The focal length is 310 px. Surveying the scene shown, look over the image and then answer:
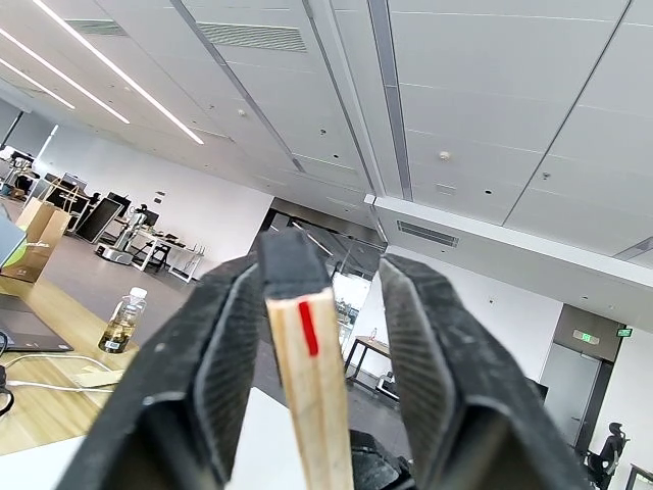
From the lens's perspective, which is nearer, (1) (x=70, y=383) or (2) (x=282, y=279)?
(2) (x=282, y=279)

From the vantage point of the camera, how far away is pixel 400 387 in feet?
0.272

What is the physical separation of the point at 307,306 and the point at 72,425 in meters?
0.692

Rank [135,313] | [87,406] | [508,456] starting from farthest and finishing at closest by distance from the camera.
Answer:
[135,313], [87,406], [508,456]

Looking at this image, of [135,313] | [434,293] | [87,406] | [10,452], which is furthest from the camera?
[135,313]

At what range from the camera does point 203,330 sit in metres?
0.064

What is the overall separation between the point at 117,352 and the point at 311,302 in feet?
3.302

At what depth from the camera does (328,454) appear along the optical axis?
0.286 ft

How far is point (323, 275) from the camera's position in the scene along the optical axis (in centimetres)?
7.3

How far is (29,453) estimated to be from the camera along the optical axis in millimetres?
424

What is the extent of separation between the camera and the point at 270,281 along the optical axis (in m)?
0.069

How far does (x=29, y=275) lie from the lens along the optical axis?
1.046 m

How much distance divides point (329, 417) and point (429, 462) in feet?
0.091

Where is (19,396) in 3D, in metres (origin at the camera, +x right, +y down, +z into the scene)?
(-0.534, 0.249, 0.533)

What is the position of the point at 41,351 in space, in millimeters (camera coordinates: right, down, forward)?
(-645, 220, 700)

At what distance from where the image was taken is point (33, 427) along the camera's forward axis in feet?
1.586

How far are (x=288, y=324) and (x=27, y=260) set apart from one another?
138.4cm

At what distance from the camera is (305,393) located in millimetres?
78

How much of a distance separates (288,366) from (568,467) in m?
0.054

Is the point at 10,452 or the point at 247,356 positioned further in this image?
the point at 10,452

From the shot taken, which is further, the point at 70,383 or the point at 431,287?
the point at 70,383

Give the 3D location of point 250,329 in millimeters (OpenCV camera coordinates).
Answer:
(-19, 19, 80)

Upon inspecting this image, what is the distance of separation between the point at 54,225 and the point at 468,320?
1413 mm
